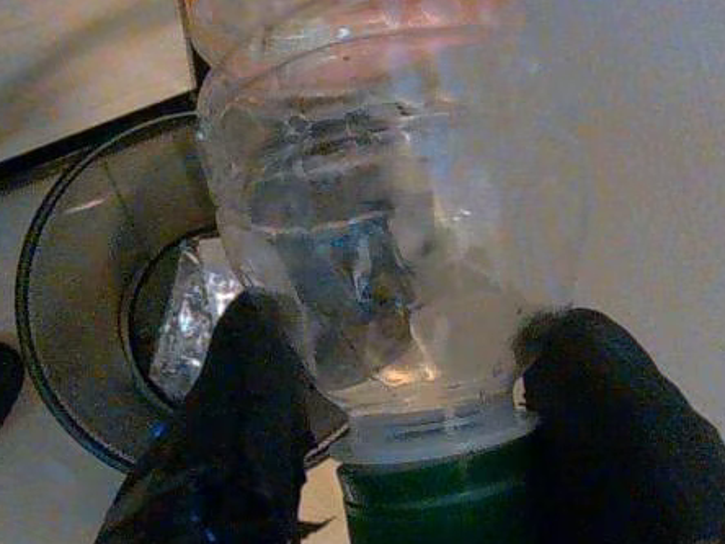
Measure the straight-line distance from point column 239, row 508 to point column 376, row 102.
[A] 4 inches [B] 8 inches [C] 2 inches
Answer:
[C]
Please tell me the depth of point column 376, row 102 as seen from the camera.
[A] 18 inches [B] 6 inches [C] 10 inches [D] 3 inches
Answer:
[D]
Say the depth of point column 82, row 441.
[A] 28 inches [B] 17 inches [C] 46 inches
Answer:
[B]
